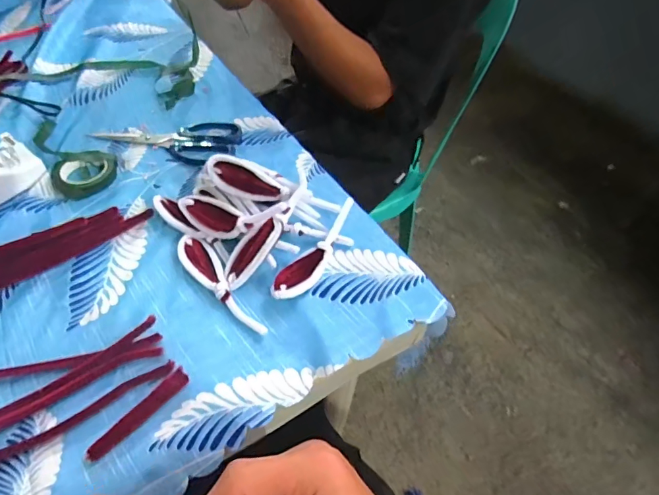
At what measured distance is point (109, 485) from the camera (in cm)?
27.8

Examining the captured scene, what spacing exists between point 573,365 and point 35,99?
1240 mm

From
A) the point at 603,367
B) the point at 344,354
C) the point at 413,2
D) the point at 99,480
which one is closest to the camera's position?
the point at 99,480

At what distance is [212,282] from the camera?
37.0cm

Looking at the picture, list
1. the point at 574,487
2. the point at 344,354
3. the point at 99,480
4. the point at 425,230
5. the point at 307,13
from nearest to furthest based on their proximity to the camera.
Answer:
1. the point at 99,480
2. the point at 344,354
3. the point at 307,13
4. the point at 574,487
5. the point at 425,230

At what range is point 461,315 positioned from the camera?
1.15 metres

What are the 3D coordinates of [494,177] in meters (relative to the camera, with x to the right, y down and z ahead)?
(0.577, -0.244, 1.595)

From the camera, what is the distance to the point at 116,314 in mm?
359

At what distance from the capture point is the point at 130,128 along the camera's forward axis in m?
0.52

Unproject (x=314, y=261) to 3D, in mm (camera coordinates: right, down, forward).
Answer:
(-14, 13, 393)

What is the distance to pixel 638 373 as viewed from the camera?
1117 millimetres

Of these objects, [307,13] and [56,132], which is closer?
[56,132]

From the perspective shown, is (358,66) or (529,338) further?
(529,338)

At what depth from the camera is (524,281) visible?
1.26 metres

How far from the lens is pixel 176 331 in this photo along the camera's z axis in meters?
0.35

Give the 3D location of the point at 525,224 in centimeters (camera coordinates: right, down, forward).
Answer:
(58.2, -7.0, 136.0)

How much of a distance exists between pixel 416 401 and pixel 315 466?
2.853 ft

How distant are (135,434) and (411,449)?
2.629 ft

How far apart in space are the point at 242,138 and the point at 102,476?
1.197 feet

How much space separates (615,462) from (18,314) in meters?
1.15

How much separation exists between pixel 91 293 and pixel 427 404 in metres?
0.85

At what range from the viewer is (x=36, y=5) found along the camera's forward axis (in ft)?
2.33

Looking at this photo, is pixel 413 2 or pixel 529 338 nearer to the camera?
pixel 413 2
